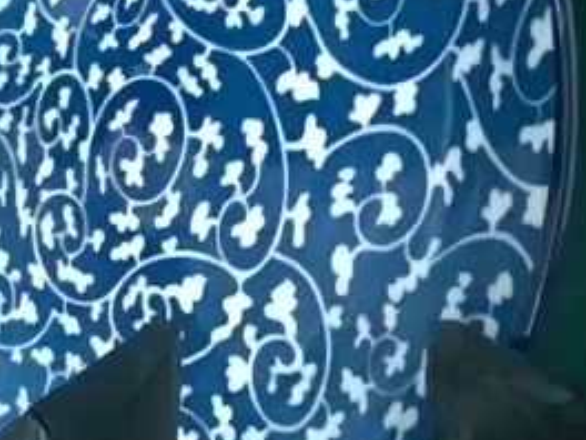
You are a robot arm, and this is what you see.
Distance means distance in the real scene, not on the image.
How much distance lies between point (56, 212) and point (9, 292), point to point?

About 2.8 cm

In terms of distance from the camera, by what margin does point (9, 292) exceed point (227, 61)?

About 3.8 cm

Tell me how far into the scene point (56, 212) sits, measured from the camera.

About 18.4 cm

